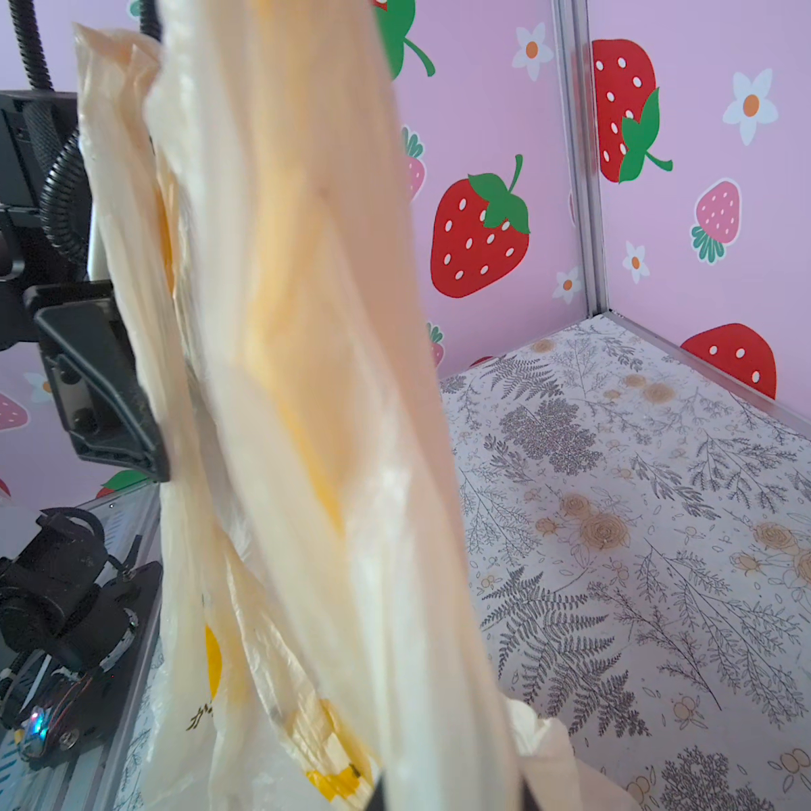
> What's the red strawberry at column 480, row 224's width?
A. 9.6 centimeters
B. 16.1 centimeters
B
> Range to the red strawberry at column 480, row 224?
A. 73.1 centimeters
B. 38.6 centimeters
A
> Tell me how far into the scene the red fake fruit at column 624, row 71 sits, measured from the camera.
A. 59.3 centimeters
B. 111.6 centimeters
A
